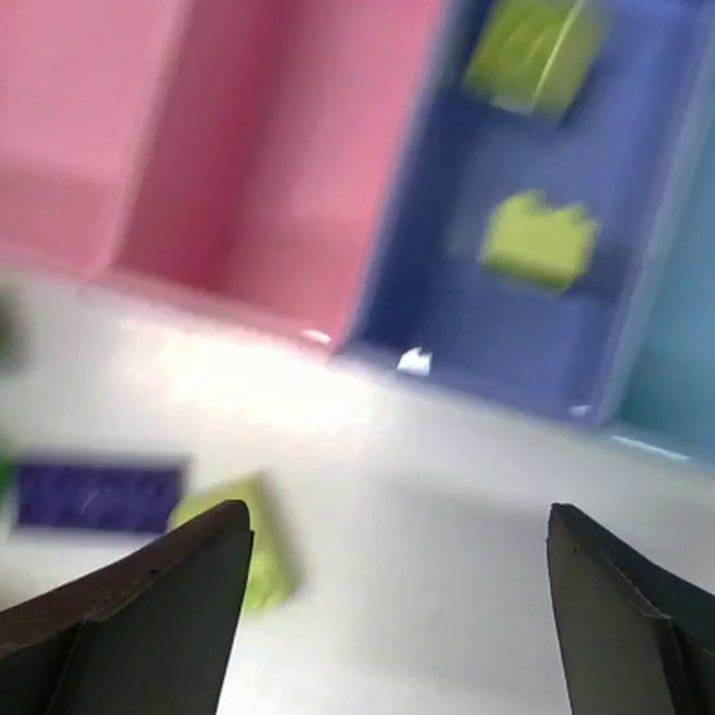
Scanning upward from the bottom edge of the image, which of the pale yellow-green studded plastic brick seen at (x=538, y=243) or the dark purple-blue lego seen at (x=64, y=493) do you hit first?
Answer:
the dark purple-blue lego
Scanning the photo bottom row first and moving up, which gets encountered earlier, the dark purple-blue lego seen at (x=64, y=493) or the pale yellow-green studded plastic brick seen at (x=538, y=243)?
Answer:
the dark purple-blue lego
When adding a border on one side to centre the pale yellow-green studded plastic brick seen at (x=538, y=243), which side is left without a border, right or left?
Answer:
left
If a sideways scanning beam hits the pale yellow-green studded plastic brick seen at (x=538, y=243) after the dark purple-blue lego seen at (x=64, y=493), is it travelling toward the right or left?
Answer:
right
